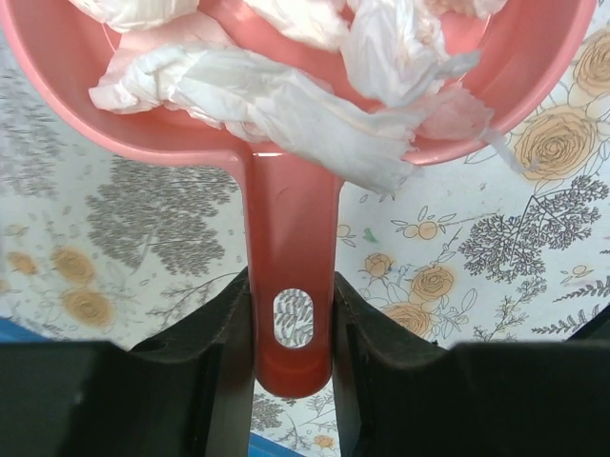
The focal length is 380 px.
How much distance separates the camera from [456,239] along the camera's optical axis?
0.23m

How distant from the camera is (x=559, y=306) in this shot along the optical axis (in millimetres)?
249

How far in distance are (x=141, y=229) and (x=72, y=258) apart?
6.2cm

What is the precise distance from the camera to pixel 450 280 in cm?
24.5

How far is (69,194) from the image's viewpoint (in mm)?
231

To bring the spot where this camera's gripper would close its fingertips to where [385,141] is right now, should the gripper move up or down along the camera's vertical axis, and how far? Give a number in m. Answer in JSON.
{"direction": "up", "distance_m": 0.040}

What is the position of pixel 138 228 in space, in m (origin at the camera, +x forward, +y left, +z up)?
(0.241, 0.103, 0.002)

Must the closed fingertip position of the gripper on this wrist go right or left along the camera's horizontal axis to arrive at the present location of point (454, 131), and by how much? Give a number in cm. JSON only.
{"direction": "right", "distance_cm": 4.3}

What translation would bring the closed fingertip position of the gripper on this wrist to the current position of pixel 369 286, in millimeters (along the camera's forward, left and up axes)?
(103, -50, -19)

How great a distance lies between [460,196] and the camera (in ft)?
0.70

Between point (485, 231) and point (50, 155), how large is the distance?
262mm

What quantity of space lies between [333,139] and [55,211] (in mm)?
222

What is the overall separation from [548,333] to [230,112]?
0.920 feet

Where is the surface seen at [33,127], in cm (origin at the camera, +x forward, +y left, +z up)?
(20.9, 14.9, 5.9)

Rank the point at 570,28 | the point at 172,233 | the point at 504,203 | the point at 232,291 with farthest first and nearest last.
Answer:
the point at 172,233 → the point at 504,203 → the point at 232,291 → the point at 570,28

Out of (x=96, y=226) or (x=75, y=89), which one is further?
(x=96, y=226)

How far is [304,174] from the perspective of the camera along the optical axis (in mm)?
103

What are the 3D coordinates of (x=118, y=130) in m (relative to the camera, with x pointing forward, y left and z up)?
(0.098, 0.047, 0.027)

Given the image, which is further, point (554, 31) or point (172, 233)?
point (172, 233)

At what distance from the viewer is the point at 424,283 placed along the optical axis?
0.25 metres

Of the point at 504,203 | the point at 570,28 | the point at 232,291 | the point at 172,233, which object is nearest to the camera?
the point at 570,28

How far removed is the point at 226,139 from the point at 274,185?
0.02 metres

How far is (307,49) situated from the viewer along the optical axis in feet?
0.34

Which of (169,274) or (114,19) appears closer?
(114,19)

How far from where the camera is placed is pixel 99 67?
0.357ft

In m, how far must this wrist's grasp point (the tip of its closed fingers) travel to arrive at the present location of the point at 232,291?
0.04
